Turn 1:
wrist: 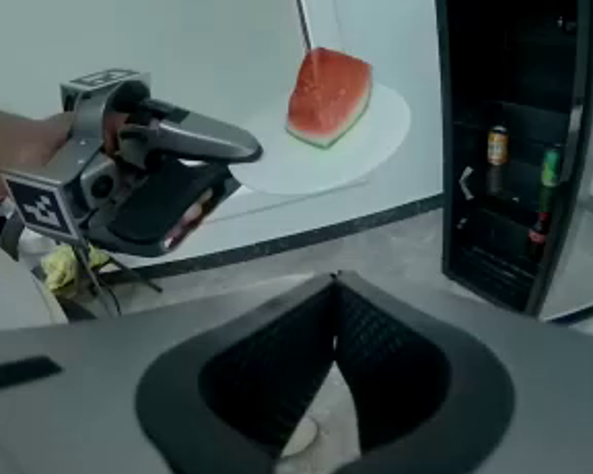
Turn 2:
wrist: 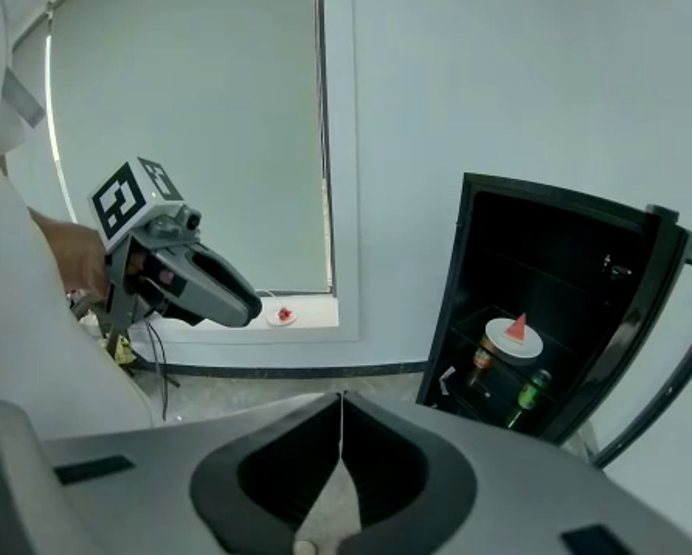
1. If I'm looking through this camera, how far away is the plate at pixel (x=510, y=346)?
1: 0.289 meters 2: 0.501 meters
2
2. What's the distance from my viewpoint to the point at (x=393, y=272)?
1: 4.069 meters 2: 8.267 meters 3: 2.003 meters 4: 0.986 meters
4
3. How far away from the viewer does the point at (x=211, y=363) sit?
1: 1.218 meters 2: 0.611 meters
1
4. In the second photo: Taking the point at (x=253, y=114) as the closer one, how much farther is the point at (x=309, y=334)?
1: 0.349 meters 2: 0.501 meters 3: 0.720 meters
1
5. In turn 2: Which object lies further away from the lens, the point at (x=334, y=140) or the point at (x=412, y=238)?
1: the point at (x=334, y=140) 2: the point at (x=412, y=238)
2
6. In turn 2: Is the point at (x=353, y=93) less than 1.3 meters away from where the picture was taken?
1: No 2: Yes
2
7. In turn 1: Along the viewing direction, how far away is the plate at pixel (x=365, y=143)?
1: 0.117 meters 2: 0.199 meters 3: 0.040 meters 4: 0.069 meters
2
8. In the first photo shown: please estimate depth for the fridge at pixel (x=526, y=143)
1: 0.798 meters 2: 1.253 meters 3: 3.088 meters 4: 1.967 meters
1
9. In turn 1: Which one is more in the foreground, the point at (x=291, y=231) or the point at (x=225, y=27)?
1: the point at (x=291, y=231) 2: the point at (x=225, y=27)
2
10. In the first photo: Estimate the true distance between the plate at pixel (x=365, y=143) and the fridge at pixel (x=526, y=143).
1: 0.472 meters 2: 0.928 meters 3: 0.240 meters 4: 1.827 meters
2
